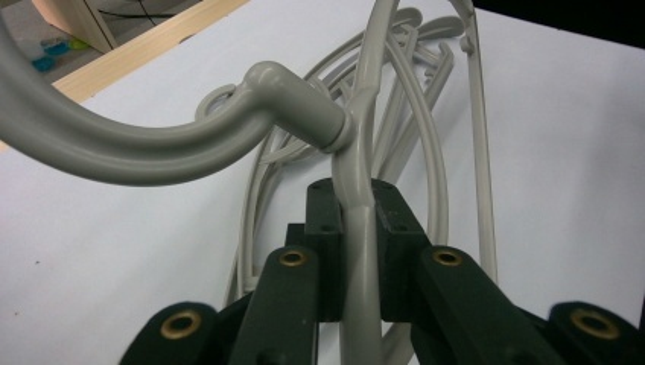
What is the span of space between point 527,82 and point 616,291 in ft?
0.705

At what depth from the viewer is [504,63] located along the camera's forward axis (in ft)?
1.175

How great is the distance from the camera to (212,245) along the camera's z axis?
9.62 inches

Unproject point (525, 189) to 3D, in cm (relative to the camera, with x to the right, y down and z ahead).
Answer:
(16.7, 0.6, 26.6)

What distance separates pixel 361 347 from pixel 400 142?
0.797 ft

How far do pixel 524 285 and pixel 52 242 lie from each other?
34.4cm

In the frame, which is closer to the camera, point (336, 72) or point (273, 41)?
point (336, 72)

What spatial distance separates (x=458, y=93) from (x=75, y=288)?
14.48 inches

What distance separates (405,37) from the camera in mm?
364

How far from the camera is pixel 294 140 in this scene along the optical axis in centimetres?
29.1

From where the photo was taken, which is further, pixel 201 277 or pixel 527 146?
pixel 527 146

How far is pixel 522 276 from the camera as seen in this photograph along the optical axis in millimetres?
226

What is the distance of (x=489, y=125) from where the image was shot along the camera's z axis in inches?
12.12

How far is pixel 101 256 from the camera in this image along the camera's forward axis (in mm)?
240

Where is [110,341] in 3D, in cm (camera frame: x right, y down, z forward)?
(-13.3, 10.1, 20.6)

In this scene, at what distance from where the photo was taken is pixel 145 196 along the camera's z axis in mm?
270

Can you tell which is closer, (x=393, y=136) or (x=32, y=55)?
(x=393, y=136)
